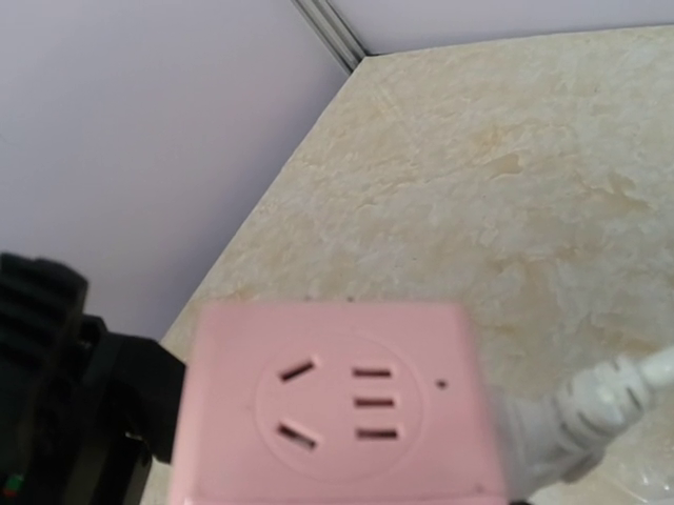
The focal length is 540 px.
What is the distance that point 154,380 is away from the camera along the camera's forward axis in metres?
0.166

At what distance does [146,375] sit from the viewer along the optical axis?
0.545 feet

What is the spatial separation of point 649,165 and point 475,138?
0.180 metres

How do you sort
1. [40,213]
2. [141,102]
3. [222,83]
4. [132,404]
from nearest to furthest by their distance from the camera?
[132,404]
[40,213]
[141,102]
[222,83]

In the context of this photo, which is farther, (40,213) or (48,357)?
(40,213)

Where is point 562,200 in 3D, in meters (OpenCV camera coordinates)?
(0.184, -0.042, 0.407)

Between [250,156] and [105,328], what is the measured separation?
0.579 m

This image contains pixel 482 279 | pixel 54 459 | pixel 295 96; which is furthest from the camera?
pixel 295 96

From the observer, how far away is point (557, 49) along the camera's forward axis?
51.8 cm

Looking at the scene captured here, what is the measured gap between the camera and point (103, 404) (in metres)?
0.156

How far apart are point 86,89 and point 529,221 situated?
502 millimetres

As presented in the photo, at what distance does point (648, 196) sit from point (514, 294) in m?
0.124

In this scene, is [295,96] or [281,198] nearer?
[281,198]

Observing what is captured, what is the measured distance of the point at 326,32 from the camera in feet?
2.495

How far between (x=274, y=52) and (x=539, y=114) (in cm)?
40.2

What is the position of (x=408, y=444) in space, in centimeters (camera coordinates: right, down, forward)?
(1.3, 3.4, 9.1)

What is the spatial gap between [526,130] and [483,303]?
0.185 metres

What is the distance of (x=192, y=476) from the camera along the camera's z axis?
8.5 cm

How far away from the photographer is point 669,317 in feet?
0.994

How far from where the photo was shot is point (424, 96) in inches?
24.09

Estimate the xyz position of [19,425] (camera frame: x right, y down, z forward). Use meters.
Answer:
(-0.056, 0.031, 0.085)

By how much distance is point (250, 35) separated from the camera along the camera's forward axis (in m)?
0.700

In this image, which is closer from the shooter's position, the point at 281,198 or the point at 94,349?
the point at 94,349
